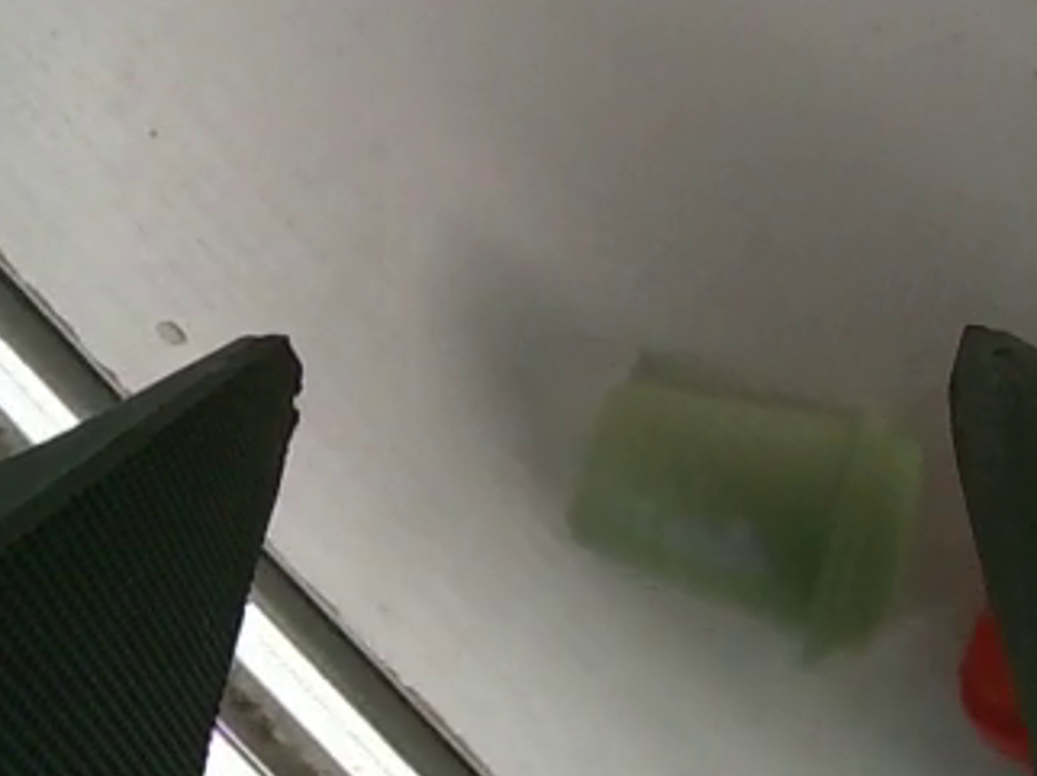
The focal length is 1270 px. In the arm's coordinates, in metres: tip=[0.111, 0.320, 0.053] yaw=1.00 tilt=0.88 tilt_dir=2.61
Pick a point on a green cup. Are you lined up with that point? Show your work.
Green cup: at (777, 510)
Where the gripper would land if lowered vertically: (604, 340)
Error right in the image ≈ 0.026 m
Error up in the image ≈ -0.026 m
Image right, in the arm's axes = (cos(yaw), sin(yaw)) = (cos(1.00), sin(1.00)) = (0.540, 0.841)
Image up, in the arm's axes = (-sin(yaw), cos(yaw)) = (-0.841, 0.540)
Move = error right × image right + error up × image up = 0.026 × (0.540, 0.841) + (-0.026) × (-0.841, 0.540) = (0.036, 0.008) m
Goal = tip + move = (0.111, 0.320) + (0.036, 0.008) = (0.147, 0.328) m
Length of the move = √(0.036² + 0.008²) = 0.037 m
Lined up (within 0.02 m)? 0.037 ≥ 0.02, so no
